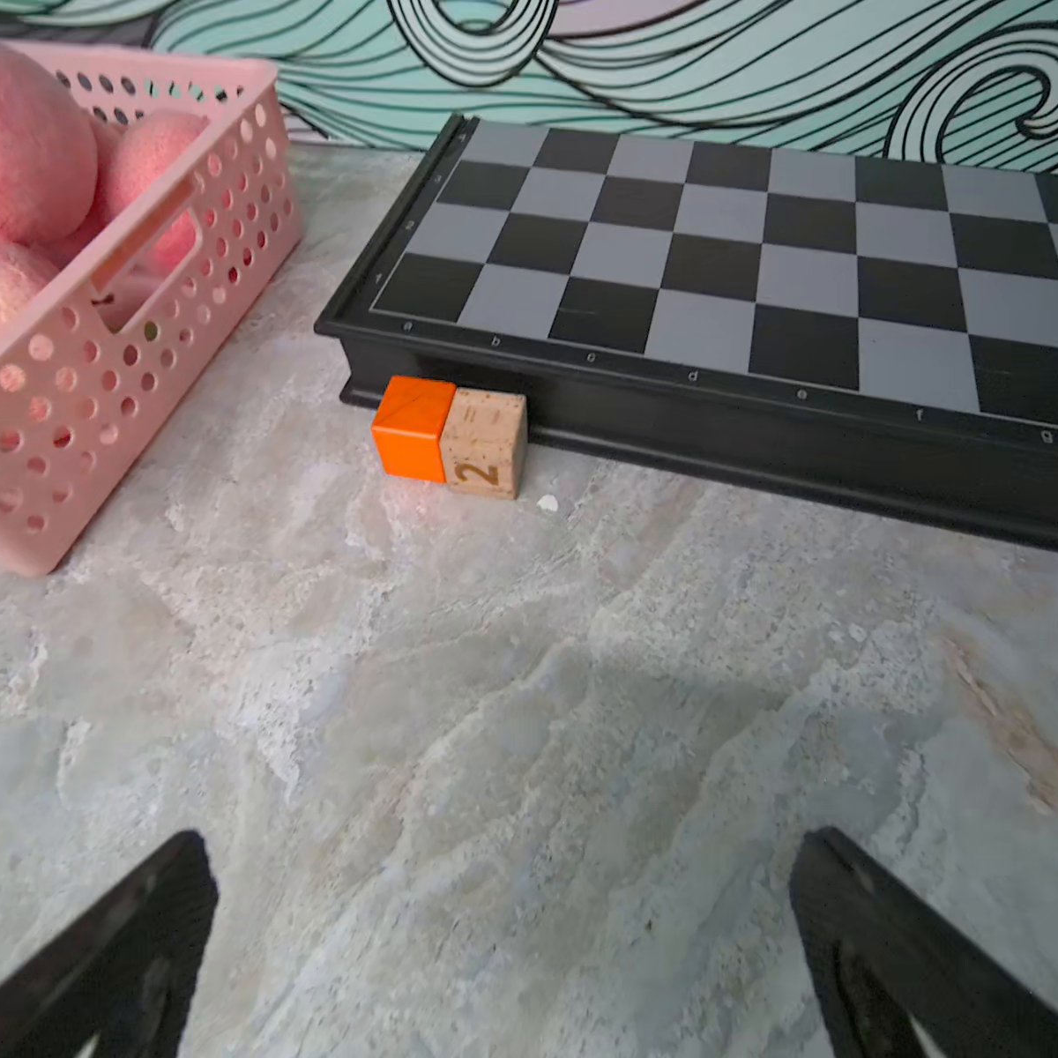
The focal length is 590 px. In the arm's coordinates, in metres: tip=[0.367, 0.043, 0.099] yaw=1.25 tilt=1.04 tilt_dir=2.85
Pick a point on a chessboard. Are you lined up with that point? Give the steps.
Chessboard: pixel (989, 310)
Where the gripper would land if lowered vertically: (507, 900)
Error right in the image ≈ 0.196 m
Error up in the image ≈ 0.187 m
Image right, in the arm's axes = (cos(yaw), sin(yaw)) = (cos(1.25), sin(1.25)) = (0.315, 0.949)
Image up, in the arm's axes = (-sin(yaw), cos(yaw)) = (-0.949, 0.315)
Move = error right * image right + error up * image up = 0.196 * (0.315, 0.949) + 0.187 * (-0.949, 0.315) = (-0.116, 0.245) m
New position = tip + move = (0.367, 0.043) + (-0.116, 0.245) = (0.251, 0.288) m
Length of the move = sqrt((-0.116)^2 + 0.245^2) = 0.271 m
Lined up (within 0.02 m)? 0.271 >= 0.02, so no
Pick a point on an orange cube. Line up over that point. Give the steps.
Orange cube: pixel (413, 409)
Where the gripper would land if lowered vertically: (507, 900)
Error right in the image ≈ -0.035 m
Error up in the image ≈ 0.159 m
Image right, in the arm's axes = (cos(yaw), sin(yaw)) = (cos(1.25), sin(1.25)) = (0.315, 0.949)
Image up, in the arm's axes = (-sin(yaw), cos(yaw)) = (-0.949, 0.315)
Move = error right * image right + error up * image up = -0.035 * (0.315, 0.949) + 0.159 * (-0.949, 0.315) = (-0.162, 0.017) m
New position = tip + move = (0.367, 0.043) + (-0.162, 0.017) = (0.205, 0.060) m
Length of the move = sqrt((-0.162)^2 + 0.017^2) = 0.163 m
Lined up before the move (within 0.02 m)? 0.163 >= 0.02, so no
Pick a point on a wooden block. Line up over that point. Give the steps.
Wooden block: pixel (484, 438)
Where the gripper would land if lowered vertically: (507, 900)
Error right in the image ≈ -0.005 m
Error up in the image ≈ 0.143 m
Image right, in the arm's axes = (cos(yaw), sin(yaw)) = (cos(1.25), sin(1.25)) = (0.315, 0.949)
Image up, in the arm's axes = (-sin(yaw), cos(yaw)) = (-0.949, 0.315)
Move = error right * image right + error up * image up = -0.005 * (0.315, 0.949) + 0.143 * (-0.949, 0.315) = (-0.137, 0.040) m
New position = tip + move = (0.367, 0.043) + (-0.137, 0.040) = (0.230, 0.083) m
Length of the move = sqrt((-0.137)^2 + 0.040^2) = 0.143 m
Lined up before the move (within 0.02 m)? 0.143 >= 0.02, so no
